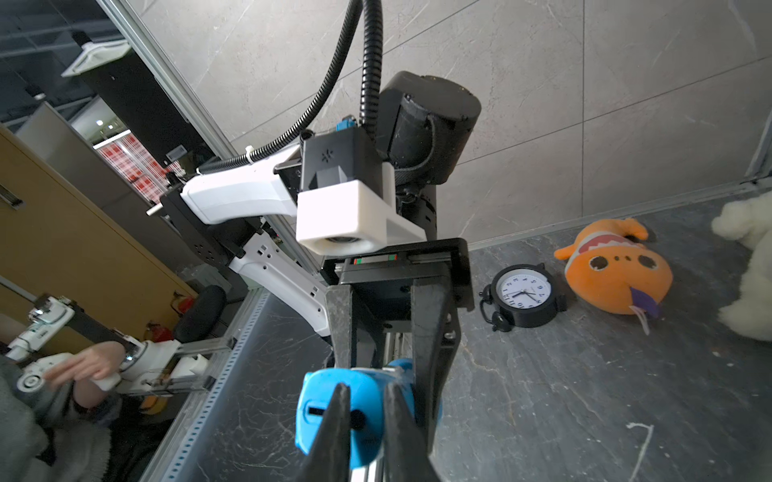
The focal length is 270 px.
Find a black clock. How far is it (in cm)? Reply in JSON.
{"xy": [521, 292], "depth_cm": 48.4}
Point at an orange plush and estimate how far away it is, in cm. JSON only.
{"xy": [617, 275], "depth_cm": 37.7}
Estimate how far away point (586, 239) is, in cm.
44.9
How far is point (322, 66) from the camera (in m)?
0.520
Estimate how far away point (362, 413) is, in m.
0.096
